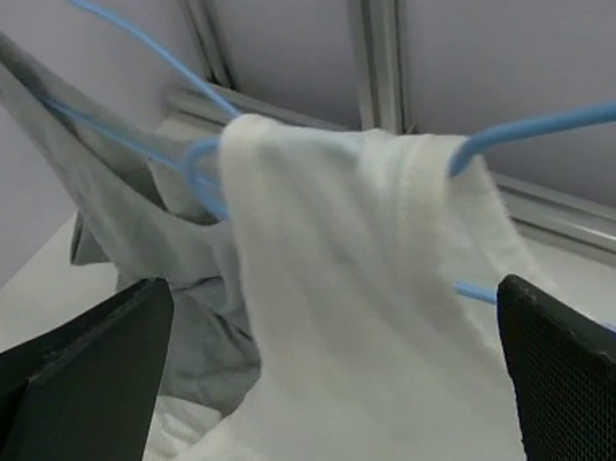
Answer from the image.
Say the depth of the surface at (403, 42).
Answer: The distance between the camera and the surface at (403, 42) comes out to 56.4 cm.
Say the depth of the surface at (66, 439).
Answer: The distance between the camera and the surface at (66, 439) comes out to 9.6 cm.
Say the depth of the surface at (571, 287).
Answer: The distance between the camera and the surface at (571, 287) comes out to 60.0 cm.
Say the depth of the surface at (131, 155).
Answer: The distance between the camera and the surface at (131, 155) comes out to 40.8 cm.
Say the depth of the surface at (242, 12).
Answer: The distance between the camera and the surface at (242, 12) comes out to 76.1 cm.
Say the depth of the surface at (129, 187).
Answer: The distance between the camera and the surface at (129, 187) comes out to 43.9 cm.
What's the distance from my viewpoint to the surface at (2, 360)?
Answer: The distance between the lens and the surface at (2, 360) is 9.8 cm.
